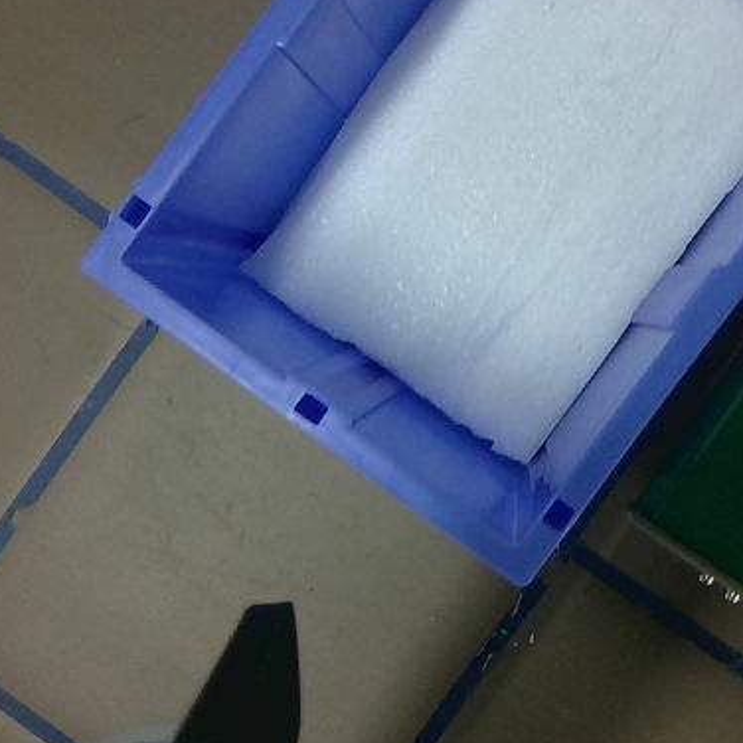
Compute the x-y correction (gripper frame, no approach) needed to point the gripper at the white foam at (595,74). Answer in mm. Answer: right by 32 millimetres / up by 130 millimetres
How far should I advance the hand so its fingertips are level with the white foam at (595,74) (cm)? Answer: 29 centimetres
